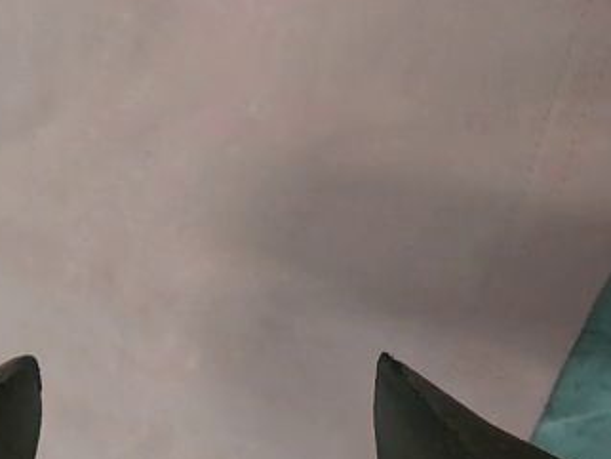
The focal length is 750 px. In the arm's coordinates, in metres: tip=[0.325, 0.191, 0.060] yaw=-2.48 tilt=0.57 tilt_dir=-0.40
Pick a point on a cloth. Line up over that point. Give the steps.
Cloth: at (204, 120)
Spot straight below the gripper: (268, 288)
Gap right in the picture ≈ -0.016 m
Gap up in the picture ≈ 0.043 m
Picture right, in the arm's axes = (cos(yaw), sin(yaw)) = (cos(-2.48), sin(-2.48)) = (-0.789, -0.614)
Picture up, in the arm's axes = (-sin(yaw), cos(yaw)) = (0.614, -0.789)
Move = gap right * picture right + gap up * picture up = -0.016 * (-0.789, -0.614) + 0.043 * (0.614, -0.789) = (0.039, -0.024) m
Target = tip + move = (0.325, 0.191) + (0.039, -0.024) = (0.364, 0.167) m
Length of the move = sqrt(0.039^2 + (-0.024)^2) = 0.046 m
Lined up already (within 0.02 m)? 0.046 >= 0.02, so no
